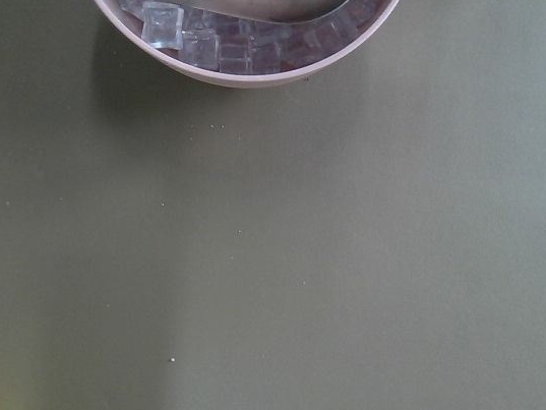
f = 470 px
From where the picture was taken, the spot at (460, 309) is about 36.0 centimetres away.
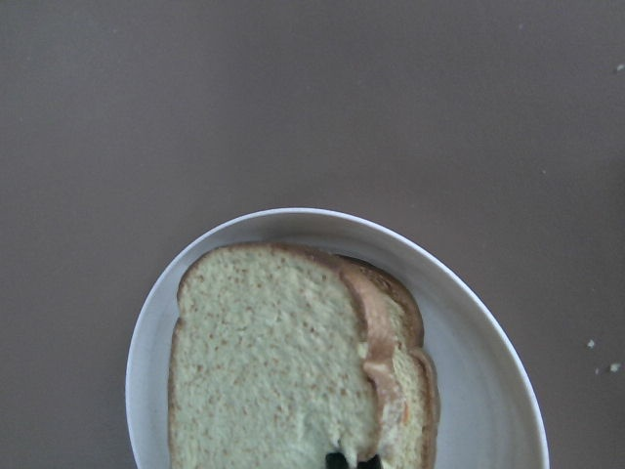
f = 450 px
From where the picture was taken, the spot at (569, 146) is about 17.9 centimetres away.
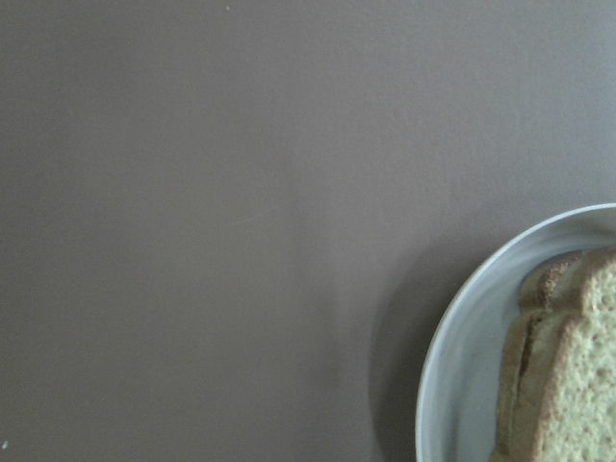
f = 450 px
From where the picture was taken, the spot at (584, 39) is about 23.8 centimetres away.
